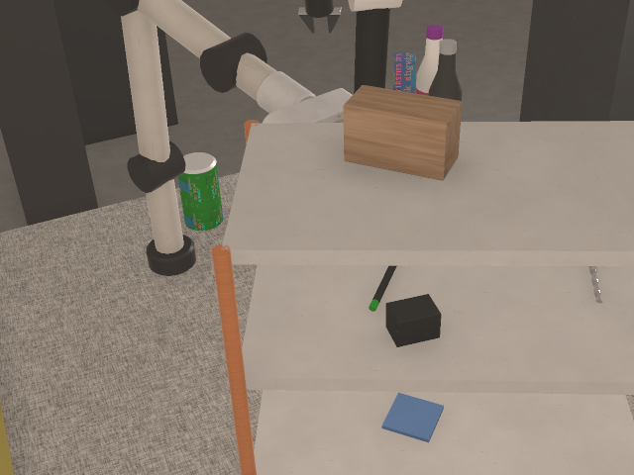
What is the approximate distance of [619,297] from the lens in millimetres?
836

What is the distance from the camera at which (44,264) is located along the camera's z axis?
1409 millimetres

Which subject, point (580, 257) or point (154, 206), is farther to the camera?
point (154, 206)

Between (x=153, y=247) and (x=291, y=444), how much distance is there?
0.581 m

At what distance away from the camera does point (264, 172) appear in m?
0.778

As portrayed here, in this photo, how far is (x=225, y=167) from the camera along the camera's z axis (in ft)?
9.770

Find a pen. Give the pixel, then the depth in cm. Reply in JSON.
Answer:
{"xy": [381, 288], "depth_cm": 84.8}

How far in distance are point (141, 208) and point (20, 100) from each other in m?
1.157

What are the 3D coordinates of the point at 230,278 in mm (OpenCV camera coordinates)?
(-70, 33, 694)

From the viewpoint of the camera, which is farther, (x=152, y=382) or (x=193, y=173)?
(x=193, y=173)

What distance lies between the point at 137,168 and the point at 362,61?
370 millimetres

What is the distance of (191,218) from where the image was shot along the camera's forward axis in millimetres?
1452

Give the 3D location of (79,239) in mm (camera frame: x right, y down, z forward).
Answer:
(-401, 4, 1462)

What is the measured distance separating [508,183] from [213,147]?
7.941ft

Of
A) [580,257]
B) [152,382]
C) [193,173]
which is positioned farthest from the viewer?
[193,173]

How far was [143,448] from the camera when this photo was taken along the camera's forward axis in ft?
3.563

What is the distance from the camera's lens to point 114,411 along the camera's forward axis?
1.140 m

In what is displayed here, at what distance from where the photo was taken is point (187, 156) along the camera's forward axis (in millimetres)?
1434
